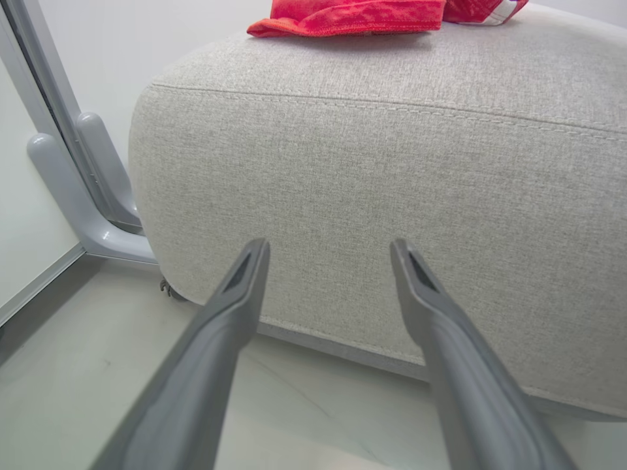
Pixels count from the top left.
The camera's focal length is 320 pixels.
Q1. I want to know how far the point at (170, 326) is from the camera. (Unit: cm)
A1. 47.0 centimetres

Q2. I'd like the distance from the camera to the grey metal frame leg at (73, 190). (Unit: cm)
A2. 46.6 centimetres

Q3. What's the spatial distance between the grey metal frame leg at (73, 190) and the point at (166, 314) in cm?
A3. 21.9 centimetres

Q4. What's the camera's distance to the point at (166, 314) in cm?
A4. 48.9 centimetres

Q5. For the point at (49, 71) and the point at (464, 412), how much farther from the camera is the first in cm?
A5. 35.6 centimetres

